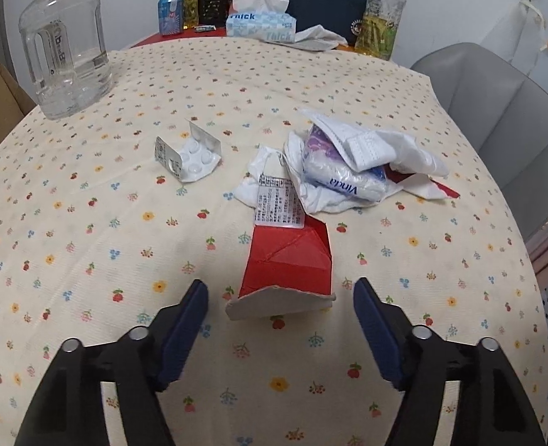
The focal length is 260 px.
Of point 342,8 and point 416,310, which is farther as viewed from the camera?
point 342,8

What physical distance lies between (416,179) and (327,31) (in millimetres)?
489

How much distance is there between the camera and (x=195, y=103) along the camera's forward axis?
0.792ft

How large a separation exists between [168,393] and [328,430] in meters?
0.08

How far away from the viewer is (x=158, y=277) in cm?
12.8

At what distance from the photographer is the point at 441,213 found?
17.7 centimetres

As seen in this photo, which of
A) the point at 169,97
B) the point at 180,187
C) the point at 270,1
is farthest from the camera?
the point at 270,1

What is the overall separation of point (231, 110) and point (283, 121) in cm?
5.5

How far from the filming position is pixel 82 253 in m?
0.13

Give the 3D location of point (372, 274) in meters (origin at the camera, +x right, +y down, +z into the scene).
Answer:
(0.057, 0.031, 0.141)

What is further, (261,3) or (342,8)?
(342,8)

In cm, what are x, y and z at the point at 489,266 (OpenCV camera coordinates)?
(17.3, 3.6, 14.9)

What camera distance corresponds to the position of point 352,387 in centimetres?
10.2

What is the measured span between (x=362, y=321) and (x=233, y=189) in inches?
4.57

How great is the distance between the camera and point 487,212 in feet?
0.61

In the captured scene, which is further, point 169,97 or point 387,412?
point 169,97

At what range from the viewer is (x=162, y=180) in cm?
17.1

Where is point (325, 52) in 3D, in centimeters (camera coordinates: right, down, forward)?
(9.6, -32.2, 40.0)

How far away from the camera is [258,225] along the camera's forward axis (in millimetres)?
150

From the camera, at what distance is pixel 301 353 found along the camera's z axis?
0.367 feet

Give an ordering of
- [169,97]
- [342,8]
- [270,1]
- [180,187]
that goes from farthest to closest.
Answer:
[342,8]
[270,1]
[169,97]
[180,187]

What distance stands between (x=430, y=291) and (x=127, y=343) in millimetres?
161

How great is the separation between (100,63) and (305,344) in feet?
1.25
